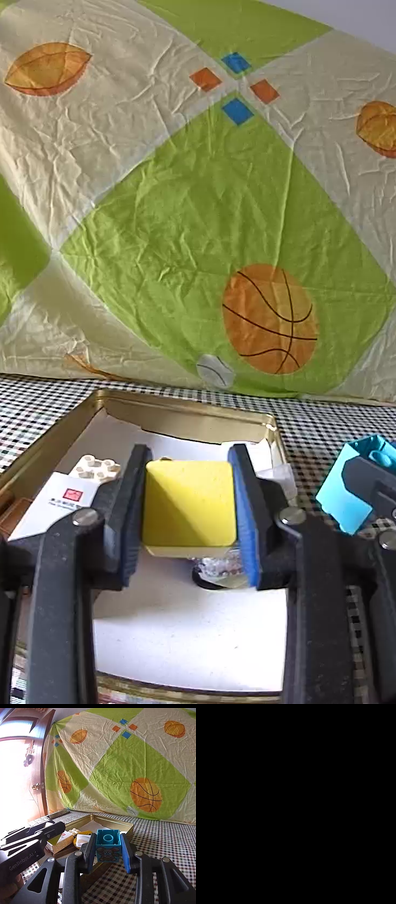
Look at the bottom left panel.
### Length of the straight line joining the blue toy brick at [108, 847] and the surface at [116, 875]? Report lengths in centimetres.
Close to 11.6 centimetres.

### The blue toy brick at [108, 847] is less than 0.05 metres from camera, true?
Nope

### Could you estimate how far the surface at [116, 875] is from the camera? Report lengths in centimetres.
It's about 15.5 centimetres away.

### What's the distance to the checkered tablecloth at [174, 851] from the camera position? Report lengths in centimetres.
18.1 centimetres from the camera.

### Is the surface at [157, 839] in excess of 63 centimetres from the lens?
Nope

